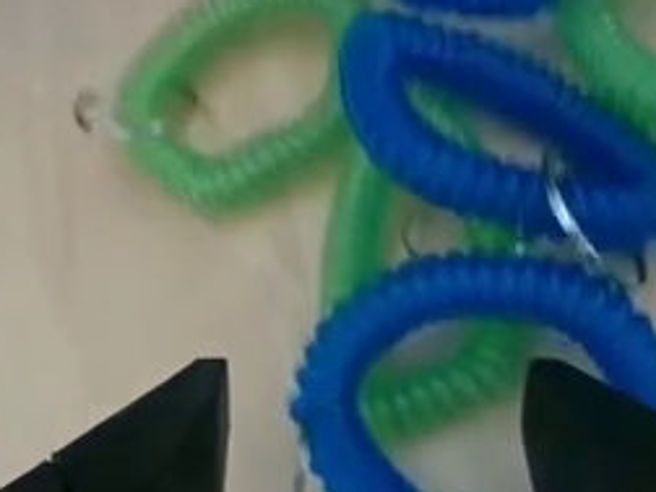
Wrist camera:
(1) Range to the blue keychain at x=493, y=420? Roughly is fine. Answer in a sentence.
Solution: The range from the camera to the blue keychain at x=493, y=420 is 0.13 m.
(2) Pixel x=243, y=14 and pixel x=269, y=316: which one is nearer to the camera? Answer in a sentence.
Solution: Between pixel x=243, y=14 and pixel x=269, y=316, the lens is nearest to pixel x=269, y=316.
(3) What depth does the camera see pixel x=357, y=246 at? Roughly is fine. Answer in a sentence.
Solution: The picture puts pixel x=357, y=246 at a depth of 0.15 m.
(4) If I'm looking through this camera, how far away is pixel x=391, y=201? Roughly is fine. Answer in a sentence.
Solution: In camera coordinates, pixel x=391, y=201 has a depth of 0.15 m.
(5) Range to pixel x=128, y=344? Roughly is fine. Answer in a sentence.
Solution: The distance from the camera to pixel x=128, y=344 comes out to 0.16 m.
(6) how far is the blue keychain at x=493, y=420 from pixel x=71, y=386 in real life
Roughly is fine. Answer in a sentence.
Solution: The direct distance between pixel x=71, y=386 and the blue keychain at x=493, y=420 works out to 0.08 m.
